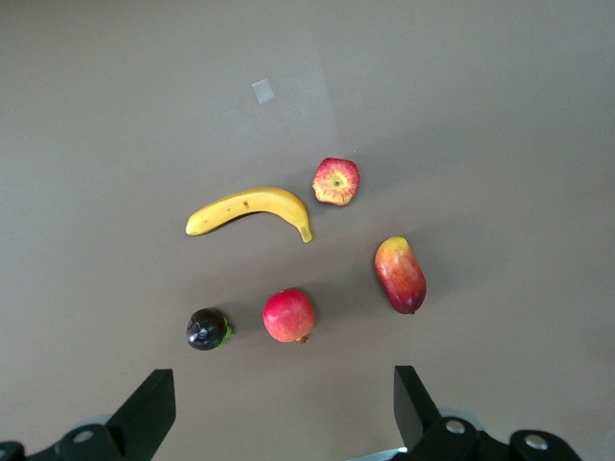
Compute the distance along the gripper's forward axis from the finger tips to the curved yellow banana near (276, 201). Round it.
approximately 15 in

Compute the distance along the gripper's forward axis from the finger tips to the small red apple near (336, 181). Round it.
approximately 14 in

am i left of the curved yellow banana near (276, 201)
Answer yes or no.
no

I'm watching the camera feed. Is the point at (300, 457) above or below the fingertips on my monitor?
below

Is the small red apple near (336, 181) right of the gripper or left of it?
right

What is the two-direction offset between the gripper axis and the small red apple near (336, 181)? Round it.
2 in right, 4 in up

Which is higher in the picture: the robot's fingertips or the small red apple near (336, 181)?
the small red apple near (336, 181)

